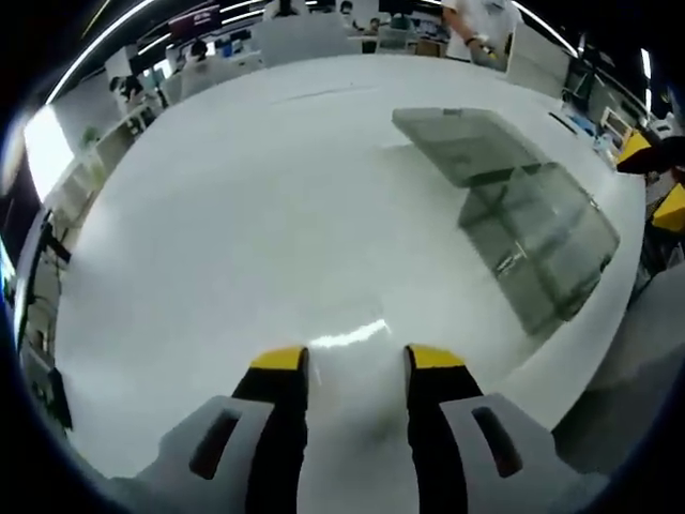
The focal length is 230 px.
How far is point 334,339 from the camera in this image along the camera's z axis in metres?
0.131

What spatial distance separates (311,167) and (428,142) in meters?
0.120

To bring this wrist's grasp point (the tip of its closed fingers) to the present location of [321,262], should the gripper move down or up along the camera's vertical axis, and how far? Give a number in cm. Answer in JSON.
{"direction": "up", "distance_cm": 4.1}

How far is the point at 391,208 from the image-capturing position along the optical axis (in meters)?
0.188

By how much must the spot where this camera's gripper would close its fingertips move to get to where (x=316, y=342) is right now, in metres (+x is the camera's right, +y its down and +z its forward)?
(-0.020, 0.006, 0.007)

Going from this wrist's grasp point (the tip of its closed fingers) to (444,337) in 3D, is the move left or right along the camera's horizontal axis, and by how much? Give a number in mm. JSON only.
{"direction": "right", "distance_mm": 61}

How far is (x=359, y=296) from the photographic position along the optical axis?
5.78 inches

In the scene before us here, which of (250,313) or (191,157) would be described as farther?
(191,157)

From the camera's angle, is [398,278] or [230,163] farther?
[230,163]

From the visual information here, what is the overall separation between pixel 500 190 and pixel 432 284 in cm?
10.5

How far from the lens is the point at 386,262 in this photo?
160 millimetres

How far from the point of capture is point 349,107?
12.57 inches

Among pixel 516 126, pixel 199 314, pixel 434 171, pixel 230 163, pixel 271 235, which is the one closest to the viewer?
pixel 199 314

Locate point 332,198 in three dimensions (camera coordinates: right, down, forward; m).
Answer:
(-0.017, -0.045, 0.197)

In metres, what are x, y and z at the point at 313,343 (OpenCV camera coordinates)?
(-0.024, 0.057, 0.130)

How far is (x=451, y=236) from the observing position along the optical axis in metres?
0.170

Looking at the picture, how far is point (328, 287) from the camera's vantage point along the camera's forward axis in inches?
5.94

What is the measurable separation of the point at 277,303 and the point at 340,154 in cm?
17.2

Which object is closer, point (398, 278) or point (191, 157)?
point (398, 278)

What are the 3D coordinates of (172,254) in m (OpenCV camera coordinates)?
(-0.176, 0.004, 0.172)

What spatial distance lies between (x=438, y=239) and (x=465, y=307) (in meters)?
0.058

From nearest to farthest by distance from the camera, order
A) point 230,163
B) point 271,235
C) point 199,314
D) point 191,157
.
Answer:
point 199,314, point 271,235, point 230,163, point 191,157

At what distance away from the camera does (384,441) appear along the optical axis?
0.095 meters

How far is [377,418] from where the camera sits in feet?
0.340

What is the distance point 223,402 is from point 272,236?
0.139 meters

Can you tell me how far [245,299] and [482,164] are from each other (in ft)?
0.734

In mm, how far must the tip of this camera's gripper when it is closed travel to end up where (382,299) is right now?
36
